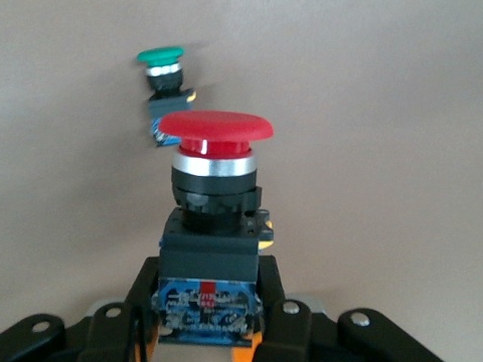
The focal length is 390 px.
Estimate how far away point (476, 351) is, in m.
0.433
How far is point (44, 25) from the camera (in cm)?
32.0
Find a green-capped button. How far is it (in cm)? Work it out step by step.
Location: (163, 56)
Endpoints: (138, 59), (182, 54)
Size in pixels = √((182 − 138)² + (59 − 54)²) = 44 px
Real size ≈ 3.5 cm
Distance from the camera = focal length × real size ÷ size in pixels = 390 × 3.5 ÷ 44 = 31.0 cm
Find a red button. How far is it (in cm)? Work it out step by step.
Location: (214, 135)
Endpoints: (172, 134), (272, 134)
Size in pixels = 272 − 172 = 100 px
Real size ≈ 3.4 cm
Distance from the camera = focal length × real size ÷ size in pixels = 390 × 3.4 ÷ 100 = 13.3 cm
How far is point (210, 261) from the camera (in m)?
0.128
